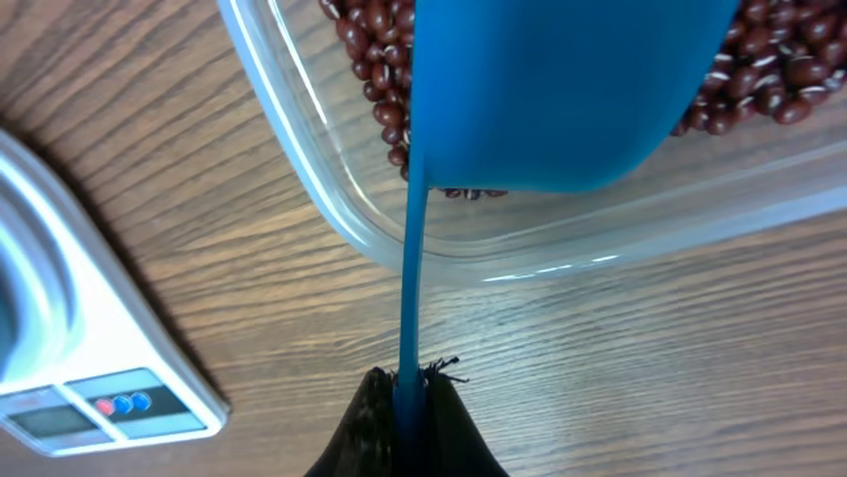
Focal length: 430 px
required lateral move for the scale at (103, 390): Left.
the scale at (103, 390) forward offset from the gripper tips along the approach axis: 0.108 m.
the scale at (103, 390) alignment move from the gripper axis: Left: 0.178 m; down: 0.106 m.
